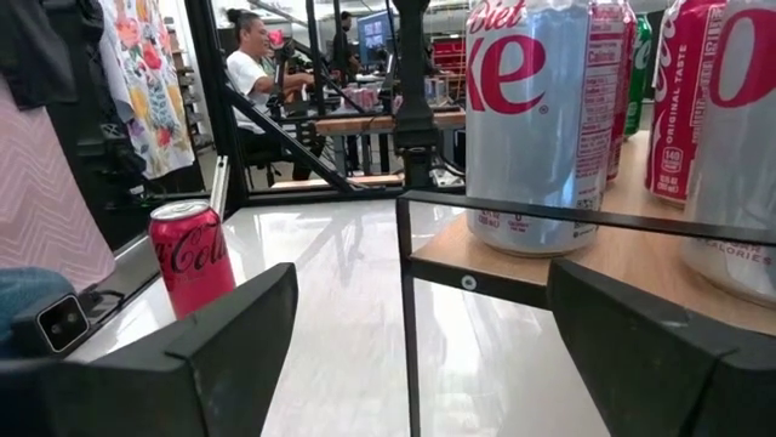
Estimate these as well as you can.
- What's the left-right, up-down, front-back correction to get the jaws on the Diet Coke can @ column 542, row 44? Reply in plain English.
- 4.8 centimetres to the right, 6.6 centimetres up and 6.8 centimetres forward, gripper frame.
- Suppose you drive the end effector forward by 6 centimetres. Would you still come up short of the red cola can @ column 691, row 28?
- yes
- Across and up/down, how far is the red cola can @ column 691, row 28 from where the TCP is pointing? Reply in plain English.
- That's 14.9 centimetres to the right and 7.9 centimetres up.
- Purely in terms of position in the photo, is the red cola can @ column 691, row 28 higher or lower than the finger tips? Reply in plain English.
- In the photo, the red cola can @ column 691, row 28 appears higher than the finger tips.
